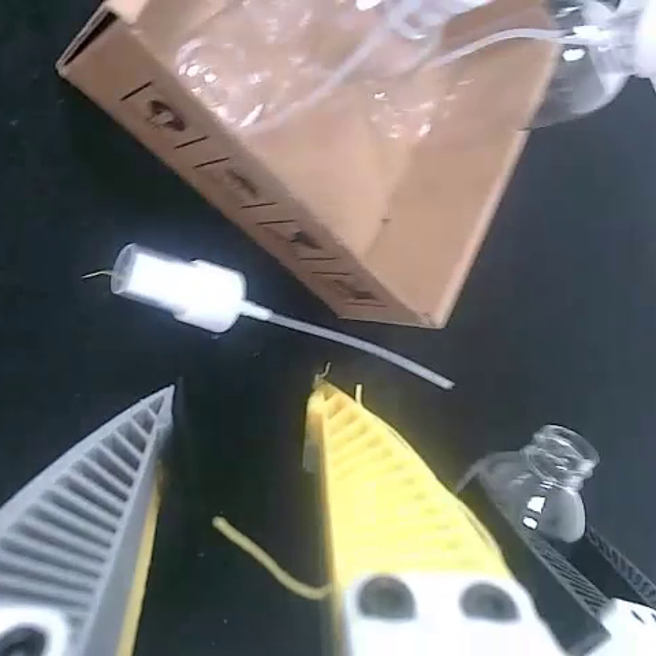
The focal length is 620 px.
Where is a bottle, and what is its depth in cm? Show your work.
Position in the image: (535, 481)
Endpoints: (511, 519), (584, 438)
Size in pixels = sqrt((584 - 511)^2 + (519 - 438)^2) = 109 px
Actual size: about 4.0 cm
Depth = focal length * actual size / size in pixels = 620 * 4.0 / 109 = 22.8 cm
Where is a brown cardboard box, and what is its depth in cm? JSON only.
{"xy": [380, 226], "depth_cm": 29.1}
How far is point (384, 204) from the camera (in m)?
0.29
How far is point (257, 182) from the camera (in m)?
0.20
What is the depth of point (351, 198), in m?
0.28
